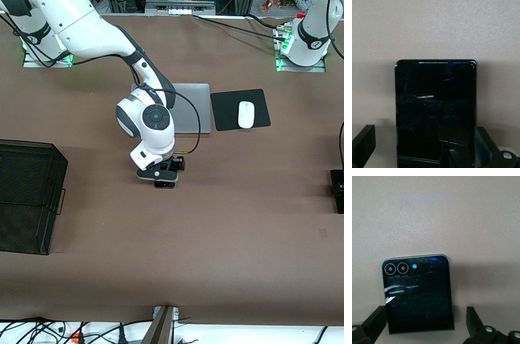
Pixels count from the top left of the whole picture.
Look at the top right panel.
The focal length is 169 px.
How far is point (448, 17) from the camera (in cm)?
14.4
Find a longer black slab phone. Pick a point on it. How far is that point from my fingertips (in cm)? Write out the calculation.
Where the fingertips would meet: at (424, 129), depth ~ 16.4 cm
Longer black slab phone: at (435, 111), depth ~ 13.8 cm
Ahead = object depth - fingertip depth = 13.8 - 16.4 = -2.6 cm
Right of the fingertips ~ 1.0 cm
Down from the fingertips ~ -2.4 cm
Distance = sqrt(ahead**2 + right**2 + down**2) = sqrt((-2.6)**2 + 1.0**2 + (-2.4)**2) = 3.7 cm
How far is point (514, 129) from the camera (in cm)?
14.6
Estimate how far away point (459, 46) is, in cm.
14.5
